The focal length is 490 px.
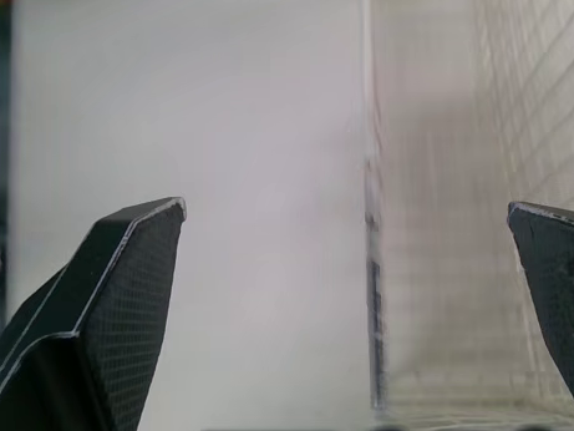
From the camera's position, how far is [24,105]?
0.985ft

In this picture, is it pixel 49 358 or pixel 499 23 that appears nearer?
pixel 49 358

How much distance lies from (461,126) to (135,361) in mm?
231

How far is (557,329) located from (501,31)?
0.794 feet

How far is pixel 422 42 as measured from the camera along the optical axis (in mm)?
279

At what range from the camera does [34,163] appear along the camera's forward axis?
0.287m

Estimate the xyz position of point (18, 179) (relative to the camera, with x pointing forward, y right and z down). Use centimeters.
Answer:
(28.6, -15.5, -2.1)

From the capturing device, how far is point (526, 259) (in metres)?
0.096

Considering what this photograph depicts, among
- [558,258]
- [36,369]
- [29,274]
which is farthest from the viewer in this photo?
[29,274]

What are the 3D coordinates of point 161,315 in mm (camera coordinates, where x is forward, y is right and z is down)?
(87, -22, 17)

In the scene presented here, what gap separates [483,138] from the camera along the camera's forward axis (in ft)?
0.841

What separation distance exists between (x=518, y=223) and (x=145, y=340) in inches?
2.96

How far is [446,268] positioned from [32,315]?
20.6 centimetres

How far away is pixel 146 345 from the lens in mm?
79

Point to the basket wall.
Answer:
[376, 268]

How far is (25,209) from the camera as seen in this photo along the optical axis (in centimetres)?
27.9

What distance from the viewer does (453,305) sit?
231 mm
